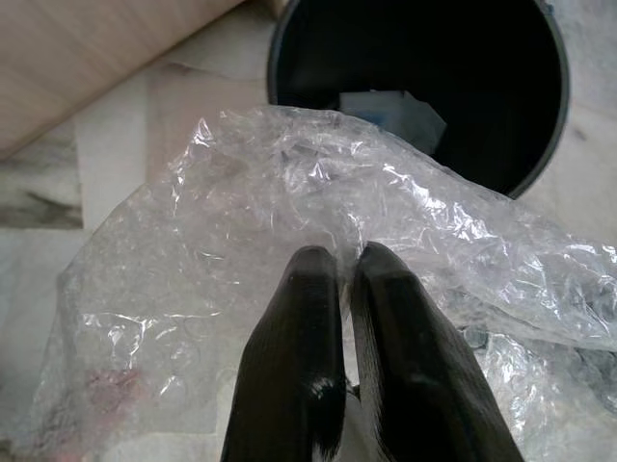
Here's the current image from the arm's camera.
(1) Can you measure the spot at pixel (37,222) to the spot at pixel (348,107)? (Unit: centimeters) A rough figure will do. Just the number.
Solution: 55
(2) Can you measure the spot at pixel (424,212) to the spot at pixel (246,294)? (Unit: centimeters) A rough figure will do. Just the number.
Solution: 6
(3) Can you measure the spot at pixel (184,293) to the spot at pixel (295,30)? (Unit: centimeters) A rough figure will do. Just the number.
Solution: 35
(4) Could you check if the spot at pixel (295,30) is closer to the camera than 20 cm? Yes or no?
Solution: No
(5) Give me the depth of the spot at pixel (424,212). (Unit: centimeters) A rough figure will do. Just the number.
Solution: 11
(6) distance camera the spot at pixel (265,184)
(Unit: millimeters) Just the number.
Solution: 115
